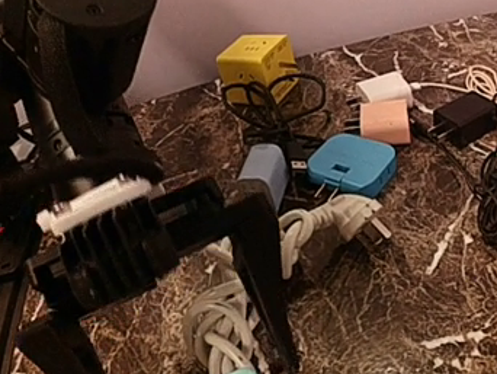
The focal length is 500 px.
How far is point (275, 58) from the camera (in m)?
0.503
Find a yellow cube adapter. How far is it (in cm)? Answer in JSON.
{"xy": [256, 57], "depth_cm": 48.6}
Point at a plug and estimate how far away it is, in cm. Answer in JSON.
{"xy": [462, 120], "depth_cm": 40.0}
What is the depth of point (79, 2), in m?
0.173
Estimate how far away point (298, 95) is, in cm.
52.9
